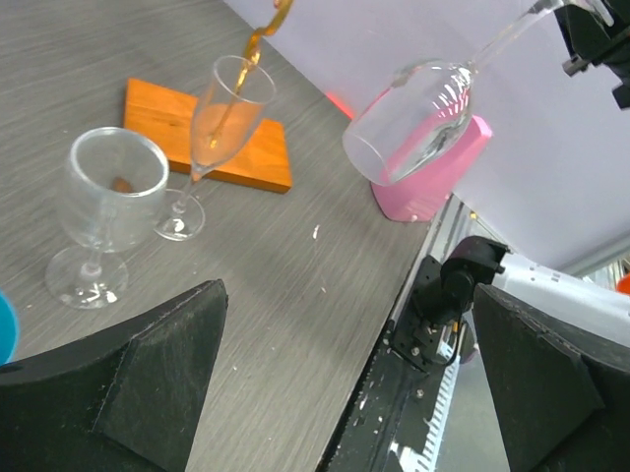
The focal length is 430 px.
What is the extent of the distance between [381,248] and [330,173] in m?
0.147

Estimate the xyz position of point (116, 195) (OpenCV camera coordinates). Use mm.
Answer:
(-124, -26, 280)

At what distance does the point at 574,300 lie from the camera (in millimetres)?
462

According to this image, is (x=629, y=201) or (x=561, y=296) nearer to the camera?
(x=561, y=296)

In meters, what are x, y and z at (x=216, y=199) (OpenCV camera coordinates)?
(-0.122, -0.046, 0.548)

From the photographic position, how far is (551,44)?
2.026 feet

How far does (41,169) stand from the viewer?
457 mm

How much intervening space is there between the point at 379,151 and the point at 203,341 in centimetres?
21.4

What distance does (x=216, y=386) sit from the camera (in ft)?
1.404

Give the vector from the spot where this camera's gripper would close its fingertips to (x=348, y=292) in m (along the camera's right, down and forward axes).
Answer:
(0.036, 0.058, 0.427)

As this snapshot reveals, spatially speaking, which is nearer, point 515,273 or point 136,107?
point 515,273

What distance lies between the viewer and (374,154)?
30.8cm

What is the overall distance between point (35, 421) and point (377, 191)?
666 millimetres

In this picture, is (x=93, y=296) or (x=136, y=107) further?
(x=136, y=107)

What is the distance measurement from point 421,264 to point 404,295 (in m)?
0.078

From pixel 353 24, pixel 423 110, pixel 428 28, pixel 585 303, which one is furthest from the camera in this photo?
pixel 353 24

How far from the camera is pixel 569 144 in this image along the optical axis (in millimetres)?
686

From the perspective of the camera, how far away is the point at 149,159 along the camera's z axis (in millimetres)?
317

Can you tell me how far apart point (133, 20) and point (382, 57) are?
0.395 m

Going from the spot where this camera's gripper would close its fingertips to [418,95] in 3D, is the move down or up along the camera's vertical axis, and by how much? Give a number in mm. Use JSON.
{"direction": "up", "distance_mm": 115}

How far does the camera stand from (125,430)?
88mm

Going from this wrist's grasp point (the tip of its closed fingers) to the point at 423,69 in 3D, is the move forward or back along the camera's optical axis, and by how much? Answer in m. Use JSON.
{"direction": "forward", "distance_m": 0.138}

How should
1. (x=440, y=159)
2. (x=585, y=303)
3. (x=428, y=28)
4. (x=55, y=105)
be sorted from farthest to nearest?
(x=428, y=28) → (x=440, y=159) → (x=55, y=105) → (x=585, y=303)

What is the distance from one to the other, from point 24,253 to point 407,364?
0.442m

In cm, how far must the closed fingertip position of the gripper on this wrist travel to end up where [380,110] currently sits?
18.9

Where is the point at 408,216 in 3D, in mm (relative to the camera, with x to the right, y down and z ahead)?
(158, -32, 706)

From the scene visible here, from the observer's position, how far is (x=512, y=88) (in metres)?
0.679
